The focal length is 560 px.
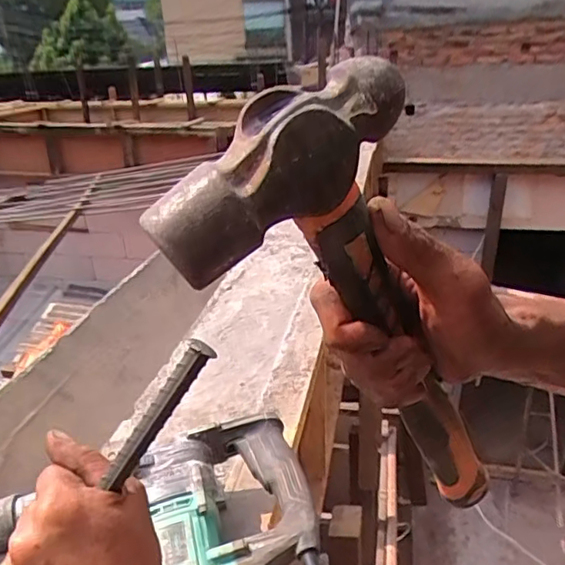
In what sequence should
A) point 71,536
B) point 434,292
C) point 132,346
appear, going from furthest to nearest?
point 132,346, point 71,536, point 434,292

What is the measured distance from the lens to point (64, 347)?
1175mm

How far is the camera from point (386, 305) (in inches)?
11.00

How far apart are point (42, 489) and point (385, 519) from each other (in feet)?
7.70

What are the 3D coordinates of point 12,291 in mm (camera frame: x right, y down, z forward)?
(-873, 29, 1809)

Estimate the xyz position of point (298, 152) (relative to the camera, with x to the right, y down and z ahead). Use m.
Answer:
(0.006, -0.048, 0.205)

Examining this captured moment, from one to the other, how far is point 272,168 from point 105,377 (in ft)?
3.60

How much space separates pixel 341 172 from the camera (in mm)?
219

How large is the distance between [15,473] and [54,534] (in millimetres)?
766

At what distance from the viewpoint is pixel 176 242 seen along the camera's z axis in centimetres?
19.8

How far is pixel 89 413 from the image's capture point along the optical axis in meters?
1.13

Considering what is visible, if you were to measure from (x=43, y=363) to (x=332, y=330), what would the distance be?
96.9 cm

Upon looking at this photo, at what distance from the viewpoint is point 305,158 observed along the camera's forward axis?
8.16 inches

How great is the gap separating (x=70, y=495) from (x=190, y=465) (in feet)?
1.07

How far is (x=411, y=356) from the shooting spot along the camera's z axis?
0.30 meters

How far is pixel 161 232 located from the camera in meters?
0.20

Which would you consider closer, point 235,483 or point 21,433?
point 235,483

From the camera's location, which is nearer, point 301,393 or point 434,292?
point 434,292

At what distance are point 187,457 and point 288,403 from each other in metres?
0.25

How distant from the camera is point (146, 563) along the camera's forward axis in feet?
1.04

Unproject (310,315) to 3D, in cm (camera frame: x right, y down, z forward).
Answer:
(5.3, 6.3, 105.7)

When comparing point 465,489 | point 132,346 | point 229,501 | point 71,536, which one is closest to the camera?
point 71,536
